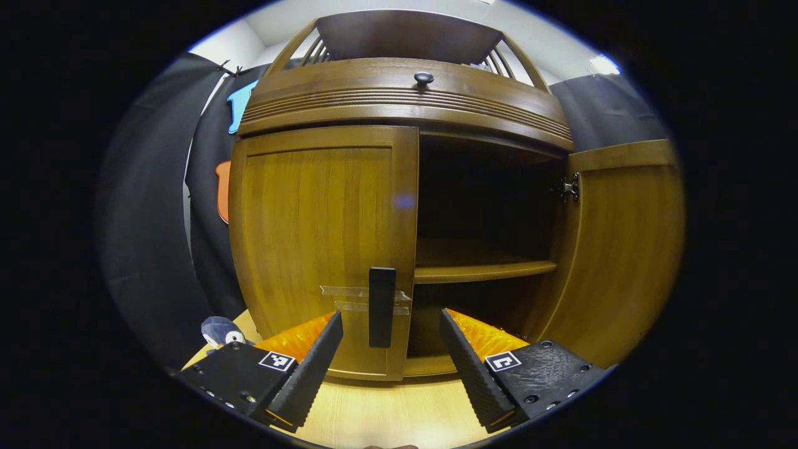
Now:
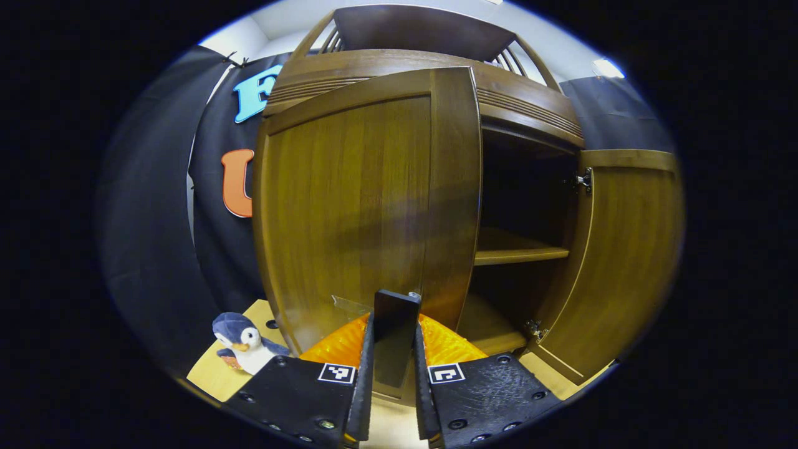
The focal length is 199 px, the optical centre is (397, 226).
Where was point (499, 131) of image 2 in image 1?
[477, 140]
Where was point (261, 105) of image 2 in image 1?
hidden
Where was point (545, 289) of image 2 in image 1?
[531, 304]
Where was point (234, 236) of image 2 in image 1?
[227, 243]
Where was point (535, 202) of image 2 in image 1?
[522, 212]
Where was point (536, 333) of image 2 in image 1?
hidden
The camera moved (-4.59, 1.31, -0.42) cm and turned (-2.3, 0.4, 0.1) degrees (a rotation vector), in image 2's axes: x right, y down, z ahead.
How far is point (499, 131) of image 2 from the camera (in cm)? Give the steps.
Same point in image 1: (477, 140)
Lens distortion: too large to triangulate
Estimated depth ~ 21.8 cm
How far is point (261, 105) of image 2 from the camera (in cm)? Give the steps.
Same point in image 1: hidden, so can't triangulate
Estimated depth ~ 48.2 cm
